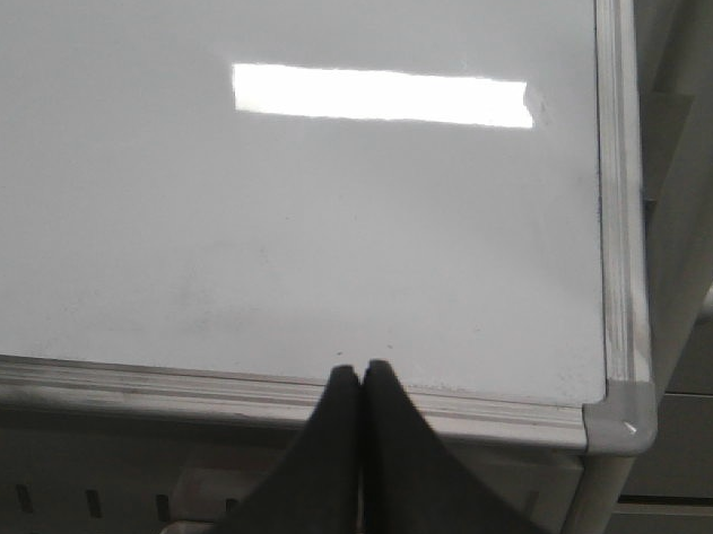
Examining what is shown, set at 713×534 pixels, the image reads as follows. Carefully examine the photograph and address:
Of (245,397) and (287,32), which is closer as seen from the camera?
(245,397)

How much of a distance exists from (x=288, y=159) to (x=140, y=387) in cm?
11.9

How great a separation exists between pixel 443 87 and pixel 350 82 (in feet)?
0.15

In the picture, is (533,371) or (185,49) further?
(185,49)

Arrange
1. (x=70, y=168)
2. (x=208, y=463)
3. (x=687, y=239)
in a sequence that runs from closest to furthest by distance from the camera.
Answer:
(x=687, y=239) → (x=70, y=168) → (x=208, y=463)

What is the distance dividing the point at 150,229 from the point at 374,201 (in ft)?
0.33

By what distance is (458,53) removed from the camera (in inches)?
10.73

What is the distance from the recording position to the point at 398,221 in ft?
0.83

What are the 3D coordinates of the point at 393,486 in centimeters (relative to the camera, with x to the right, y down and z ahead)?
(0.5, 2.8, 7.2)

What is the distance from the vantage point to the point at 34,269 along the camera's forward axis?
24.5 centimetres

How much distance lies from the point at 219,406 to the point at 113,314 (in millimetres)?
62

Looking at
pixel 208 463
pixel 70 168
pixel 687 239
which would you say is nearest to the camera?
pixel 687 239

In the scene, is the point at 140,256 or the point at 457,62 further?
the point at 457,62

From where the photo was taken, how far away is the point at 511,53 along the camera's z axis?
0.898 ft

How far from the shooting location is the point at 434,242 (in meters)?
0.25

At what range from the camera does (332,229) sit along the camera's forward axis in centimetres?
25.2

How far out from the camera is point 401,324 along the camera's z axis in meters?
0.25

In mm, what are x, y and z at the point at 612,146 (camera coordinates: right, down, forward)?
(122, -58, 264)

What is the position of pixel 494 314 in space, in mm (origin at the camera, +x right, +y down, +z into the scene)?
(62, 21, 247)

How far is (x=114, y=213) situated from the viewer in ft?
0.82

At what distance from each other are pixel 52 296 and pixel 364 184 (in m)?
0.14

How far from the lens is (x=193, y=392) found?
0.774 feet

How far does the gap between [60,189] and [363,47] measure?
155 millimetres
